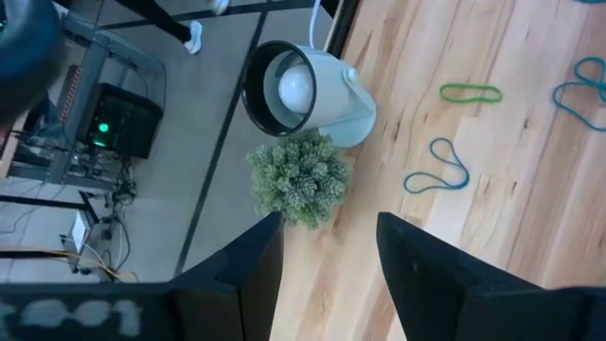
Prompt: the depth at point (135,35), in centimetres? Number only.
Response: 343.5

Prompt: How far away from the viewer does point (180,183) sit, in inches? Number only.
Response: 93.0

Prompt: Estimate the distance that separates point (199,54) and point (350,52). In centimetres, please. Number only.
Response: 238.8

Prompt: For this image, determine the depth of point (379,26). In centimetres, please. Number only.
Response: 51.2

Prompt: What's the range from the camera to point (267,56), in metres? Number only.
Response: 0.372

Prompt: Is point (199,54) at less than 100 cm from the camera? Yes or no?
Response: No.

